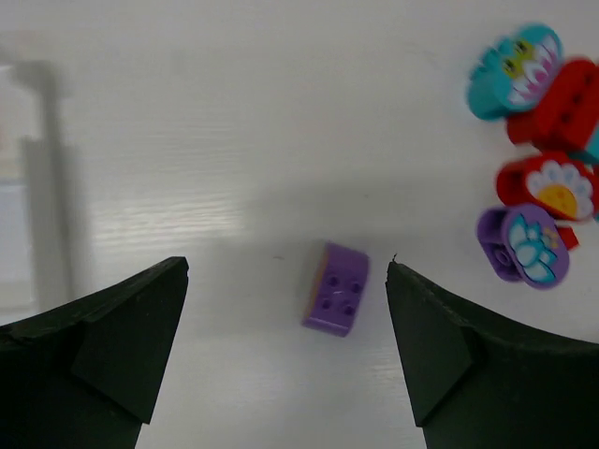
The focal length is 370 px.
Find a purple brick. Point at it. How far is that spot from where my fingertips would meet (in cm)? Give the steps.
Where the fingertips would meet: pixel (284, 269), depth ≈ 14.9 cm
Purple brick: pixel (342, 275), depth ≈ 24.8 cm
Forward = object depth - fingertip depth = 24.8 - 14.9 = 9.9 cm
Right of the fingertips ≈ 3.5 cm
Down from the fingertips ≈ 1.5 cm
Distance = √(forward² + right² + down²) = √(9.9² + 3.5² + 1.5²) = 10.6 cm
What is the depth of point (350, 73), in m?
0.266
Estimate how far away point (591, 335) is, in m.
0.291
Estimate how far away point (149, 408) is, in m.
0.115
